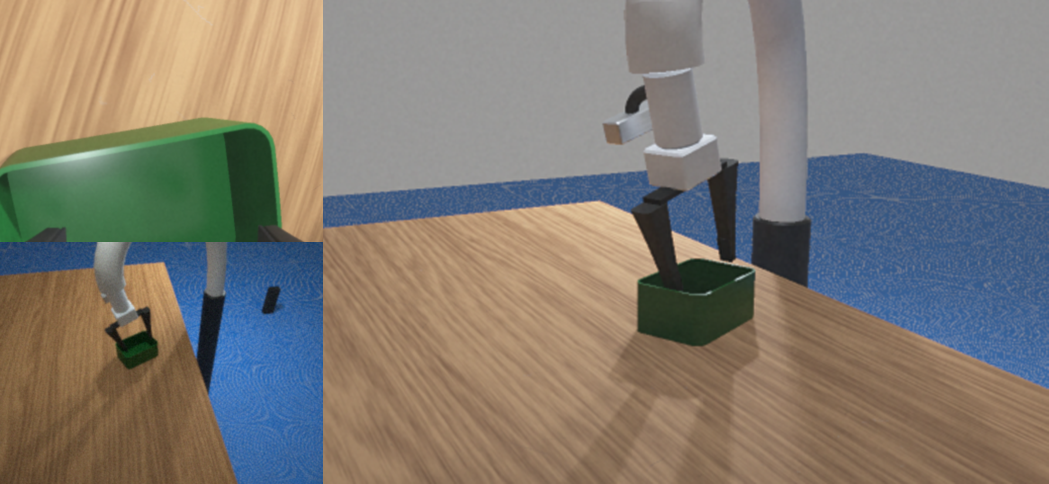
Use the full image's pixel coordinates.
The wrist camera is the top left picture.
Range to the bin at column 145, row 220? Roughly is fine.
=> 20 centimetres
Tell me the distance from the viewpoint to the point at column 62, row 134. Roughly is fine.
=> 19 centimetres
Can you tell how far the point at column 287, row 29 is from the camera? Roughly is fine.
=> 22 centimetres
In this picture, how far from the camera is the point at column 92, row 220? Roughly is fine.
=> 19 centimetres
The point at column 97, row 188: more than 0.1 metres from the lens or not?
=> yes
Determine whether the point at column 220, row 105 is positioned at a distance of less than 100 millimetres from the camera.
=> no
